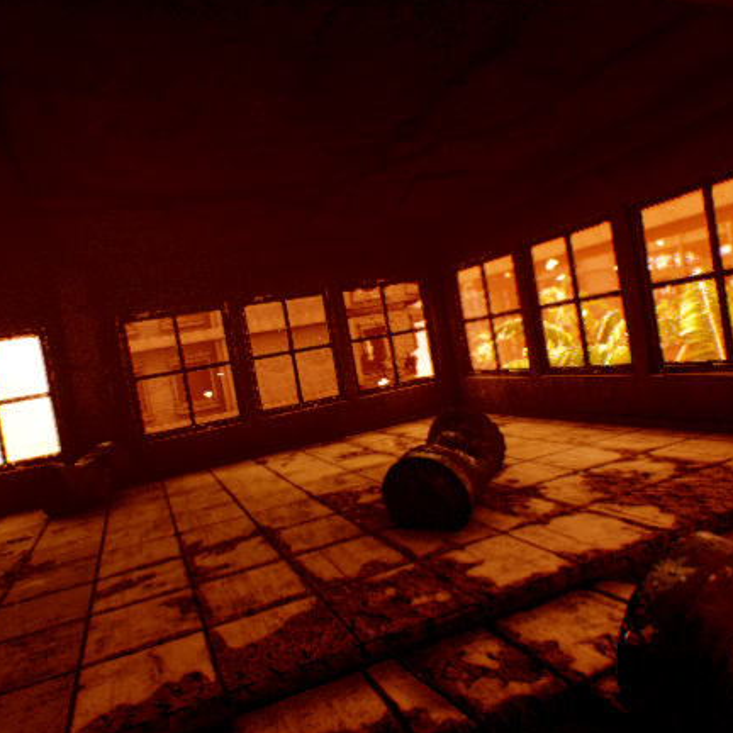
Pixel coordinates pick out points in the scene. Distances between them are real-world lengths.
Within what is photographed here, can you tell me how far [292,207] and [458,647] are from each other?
13.4 feet

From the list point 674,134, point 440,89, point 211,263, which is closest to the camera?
point 440,89

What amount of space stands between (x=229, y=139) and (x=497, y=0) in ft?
5.58

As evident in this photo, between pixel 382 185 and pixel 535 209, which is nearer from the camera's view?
pixel 382 185

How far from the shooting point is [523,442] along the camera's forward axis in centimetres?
528

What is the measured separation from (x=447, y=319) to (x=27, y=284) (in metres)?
5.40

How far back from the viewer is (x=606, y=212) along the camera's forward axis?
538 centimetres

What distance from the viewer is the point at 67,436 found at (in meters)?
5.90

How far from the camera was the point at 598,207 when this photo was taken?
5.38 metres

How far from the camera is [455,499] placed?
321cm

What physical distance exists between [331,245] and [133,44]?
4962mm

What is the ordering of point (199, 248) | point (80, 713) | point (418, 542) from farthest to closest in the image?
1. point (199, 248)
2. point (418, 542)
3. point (80, 713)

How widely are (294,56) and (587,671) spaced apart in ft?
9.60

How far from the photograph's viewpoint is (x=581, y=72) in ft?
11.6

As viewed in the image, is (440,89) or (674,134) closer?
(440,89)

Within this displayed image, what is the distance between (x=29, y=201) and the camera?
3.80 meters

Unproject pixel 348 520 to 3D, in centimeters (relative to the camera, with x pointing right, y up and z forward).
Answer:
(-14, -105, 372)

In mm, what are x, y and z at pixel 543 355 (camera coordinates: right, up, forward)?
(1977, 121, 6468)

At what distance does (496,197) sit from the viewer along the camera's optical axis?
6.40m

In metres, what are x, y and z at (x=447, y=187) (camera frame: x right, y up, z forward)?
(0.79, 1.83, 5.71)

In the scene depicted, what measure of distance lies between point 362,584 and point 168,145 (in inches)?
112

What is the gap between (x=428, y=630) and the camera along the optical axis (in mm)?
2302

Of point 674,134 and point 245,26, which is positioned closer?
point 245,26
